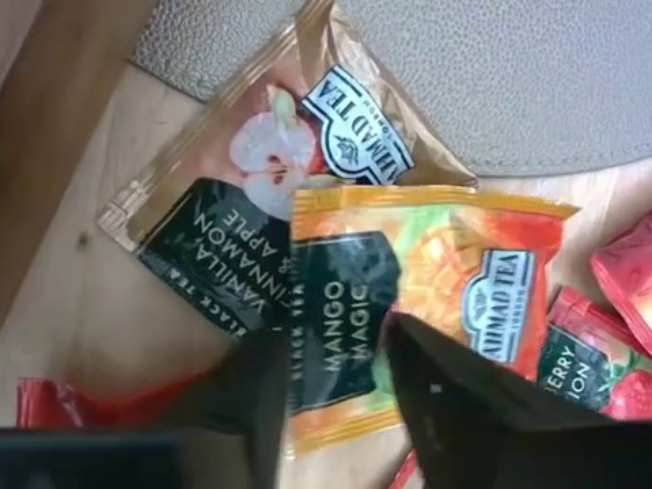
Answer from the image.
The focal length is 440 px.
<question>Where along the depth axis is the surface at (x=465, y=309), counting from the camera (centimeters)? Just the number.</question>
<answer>11.1</answer>
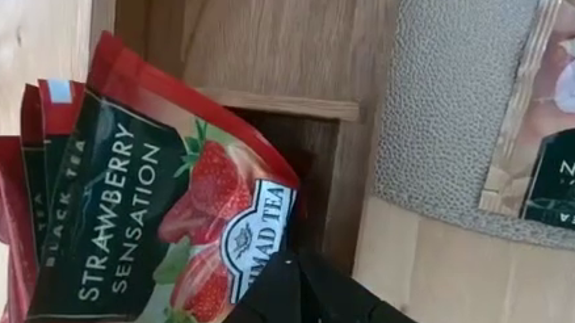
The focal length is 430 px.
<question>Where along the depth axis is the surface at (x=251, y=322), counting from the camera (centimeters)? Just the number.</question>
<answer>6.6</answer>
